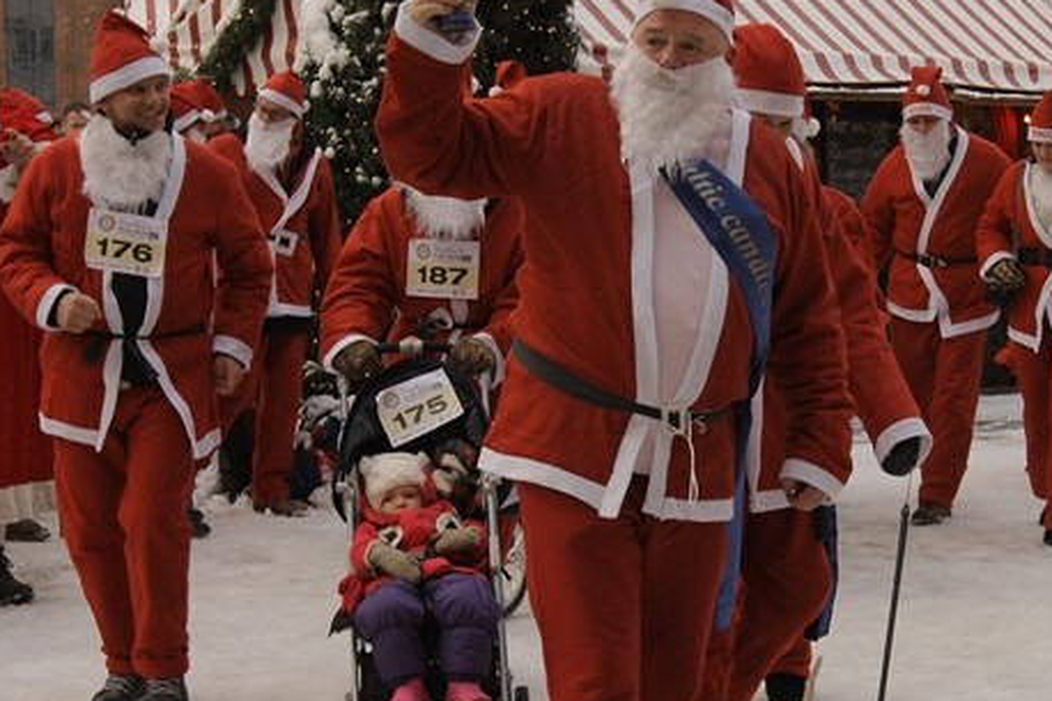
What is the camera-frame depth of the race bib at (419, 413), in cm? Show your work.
Edge pixels: (380, 425), (455, 387)
True span parallel to the image plane ≈ 25.8 cm
Span in pixels = sqrt((455 - 380)^2 + (425 - 387)^2) = 84 px
Focal length ≈ 2190 px
Distance = focal length * true span / span in pixels = 2190 * 25.8 / 84 = 672.6 cm
